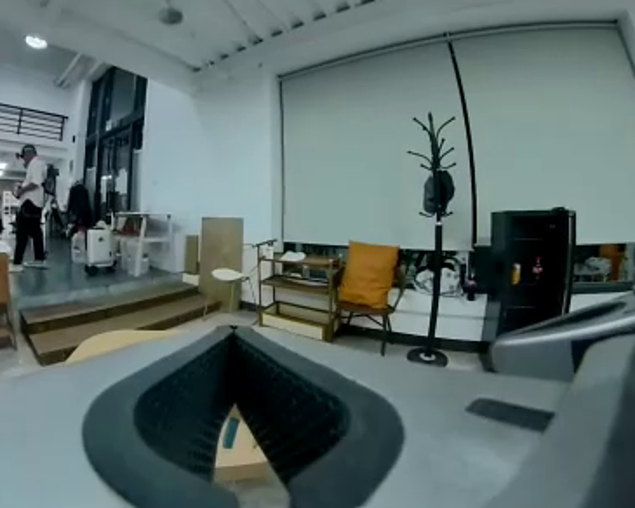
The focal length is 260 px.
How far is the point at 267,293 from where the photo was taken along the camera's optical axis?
2720 mm

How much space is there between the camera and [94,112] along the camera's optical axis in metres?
3.539

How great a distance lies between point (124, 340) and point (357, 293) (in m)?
1.621

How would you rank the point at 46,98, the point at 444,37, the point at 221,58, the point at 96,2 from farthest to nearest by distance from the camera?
1. the point at 46,98
2. the point at 221,58
3. the point at 444,37
4. the point at 96,2

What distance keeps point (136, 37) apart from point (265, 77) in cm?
149.4

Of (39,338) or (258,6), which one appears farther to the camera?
(258,6)

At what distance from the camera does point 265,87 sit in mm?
2441

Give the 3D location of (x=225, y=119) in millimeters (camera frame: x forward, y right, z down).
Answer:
(2664, -1018, -1574)

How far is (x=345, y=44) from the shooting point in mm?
2121

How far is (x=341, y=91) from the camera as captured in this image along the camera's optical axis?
2379 millimetres

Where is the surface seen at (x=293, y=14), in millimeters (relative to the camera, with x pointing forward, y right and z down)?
(1911, -75, -2258)

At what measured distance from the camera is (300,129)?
2.595 m

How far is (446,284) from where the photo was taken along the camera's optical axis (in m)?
2.242

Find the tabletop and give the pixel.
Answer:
(112, 343)

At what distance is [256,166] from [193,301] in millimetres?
1620

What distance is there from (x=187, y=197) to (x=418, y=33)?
3.168m

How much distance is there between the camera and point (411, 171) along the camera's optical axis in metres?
2.291

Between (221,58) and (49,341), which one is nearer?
(49,341)
